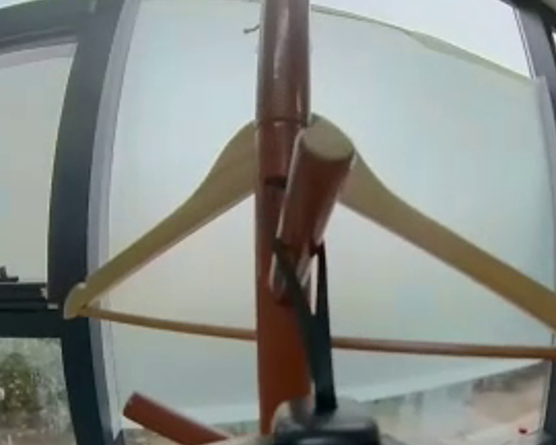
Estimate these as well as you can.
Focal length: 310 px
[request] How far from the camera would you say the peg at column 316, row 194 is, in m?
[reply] ~0.111 metres.
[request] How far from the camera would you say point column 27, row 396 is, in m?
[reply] ~0.749 metres.
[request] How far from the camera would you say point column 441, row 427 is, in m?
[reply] ~0.908 metres.
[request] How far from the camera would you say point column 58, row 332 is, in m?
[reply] ~0.635 metres.
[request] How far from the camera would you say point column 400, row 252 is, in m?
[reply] ~0.906 metres.
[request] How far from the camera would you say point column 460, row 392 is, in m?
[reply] ~0.939 metres.
